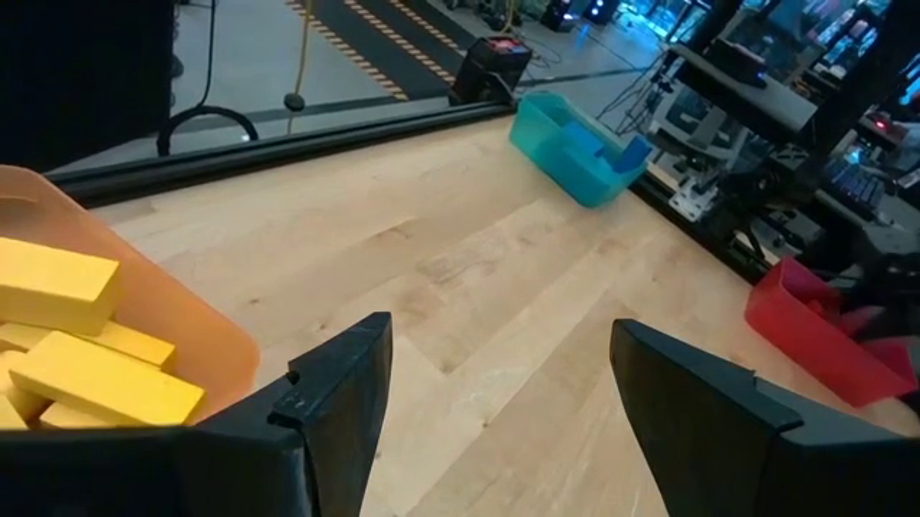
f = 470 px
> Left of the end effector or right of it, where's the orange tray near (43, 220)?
Should be left.
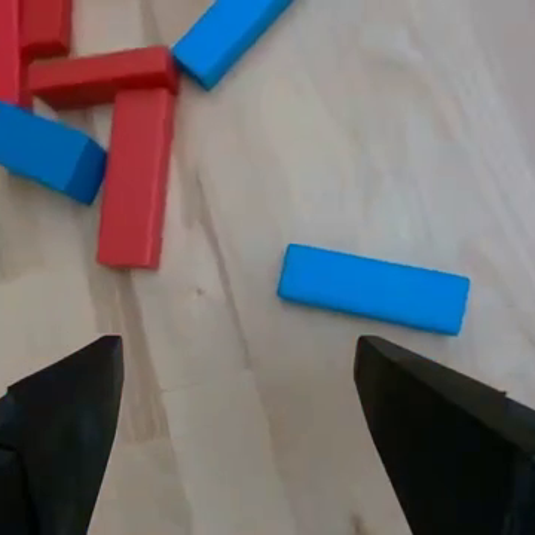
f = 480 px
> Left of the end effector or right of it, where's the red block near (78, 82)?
Should be left.
